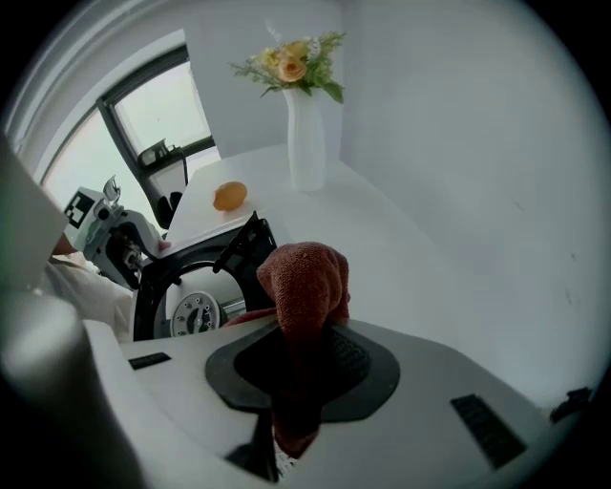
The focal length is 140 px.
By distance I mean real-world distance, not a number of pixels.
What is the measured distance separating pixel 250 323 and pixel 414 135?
913 mm

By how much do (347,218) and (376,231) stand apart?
71 millimetres

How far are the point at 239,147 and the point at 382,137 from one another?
3.351ft

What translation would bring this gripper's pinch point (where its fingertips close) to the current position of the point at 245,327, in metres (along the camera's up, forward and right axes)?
(0.001, -0.028, -0.029)

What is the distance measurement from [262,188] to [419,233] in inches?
16.89

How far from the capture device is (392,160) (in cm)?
69.7

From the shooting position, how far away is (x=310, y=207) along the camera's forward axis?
333mm

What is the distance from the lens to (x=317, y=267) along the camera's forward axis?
9.1 centimetres

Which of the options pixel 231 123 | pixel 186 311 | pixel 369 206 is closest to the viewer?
pixel 186 311

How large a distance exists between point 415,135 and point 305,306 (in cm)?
87.9

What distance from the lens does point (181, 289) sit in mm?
139

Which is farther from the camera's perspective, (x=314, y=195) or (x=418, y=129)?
(x=418, y=129)

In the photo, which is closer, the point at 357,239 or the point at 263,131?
the point at 357,239

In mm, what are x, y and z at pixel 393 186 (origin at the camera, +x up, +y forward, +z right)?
(343, 758, 544)

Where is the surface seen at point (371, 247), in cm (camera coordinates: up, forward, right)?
(-0.9, 26.3, 13.1)

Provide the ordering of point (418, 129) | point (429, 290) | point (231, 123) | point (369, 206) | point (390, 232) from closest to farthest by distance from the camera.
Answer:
point (429, 290) → point (390, 232) → point (369, 206) → point (418, 129) → point (231, 123)

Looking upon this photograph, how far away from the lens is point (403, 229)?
0.948ft

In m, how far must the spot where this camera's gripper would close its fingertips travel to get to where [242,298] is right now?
0.06

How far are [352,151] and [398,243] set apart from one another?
1.08 metres

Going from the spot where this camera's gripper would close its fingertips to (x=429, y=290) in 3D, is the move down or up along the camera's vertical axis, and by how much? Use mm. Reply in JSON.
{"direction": "down", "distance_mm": 32}

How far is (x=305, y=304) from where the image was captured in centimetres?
8.2

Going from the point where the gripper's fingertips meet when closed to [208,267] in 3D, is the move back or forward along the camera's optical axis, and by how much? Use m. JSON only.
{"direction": "forward", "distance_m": 0.048}

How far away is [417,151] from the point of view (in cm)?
52.2

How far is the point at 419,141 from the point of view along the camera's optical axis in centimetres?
49.0

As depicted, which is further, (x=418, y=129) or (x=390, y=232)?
(x=418, y=129)

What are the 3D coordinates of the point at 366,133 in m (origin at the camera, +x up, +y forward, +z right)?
(0.760, 0.806, 0.427)

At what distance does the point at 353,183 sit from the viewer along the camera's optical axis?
397mm
